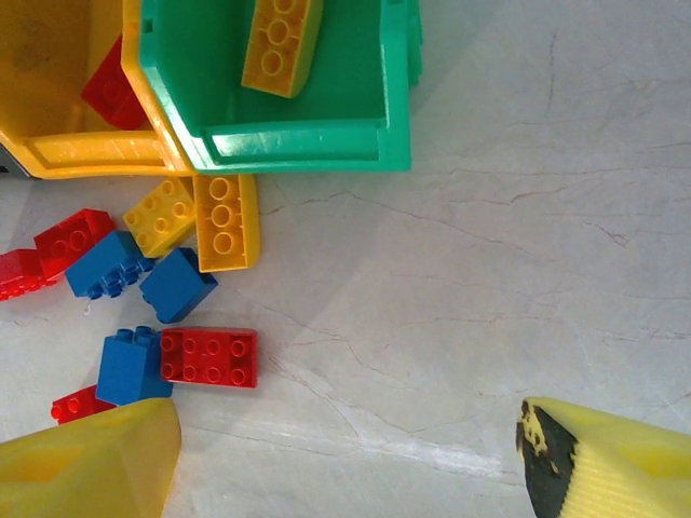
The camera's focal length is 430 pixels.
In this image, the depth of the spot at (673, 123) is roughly 8 inches.
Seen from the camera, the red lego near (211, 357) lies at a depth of 10 inches.
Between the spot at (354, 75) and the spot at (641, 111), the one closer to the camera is the spot at (641, 111).
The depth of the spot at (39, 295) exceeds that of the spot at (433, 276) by 3 inches.
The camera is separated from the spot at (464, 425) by 9 inches.
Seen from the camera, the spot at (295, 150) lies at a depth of 9 inches.
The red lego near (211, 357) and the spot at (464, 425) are 6 inches apart.
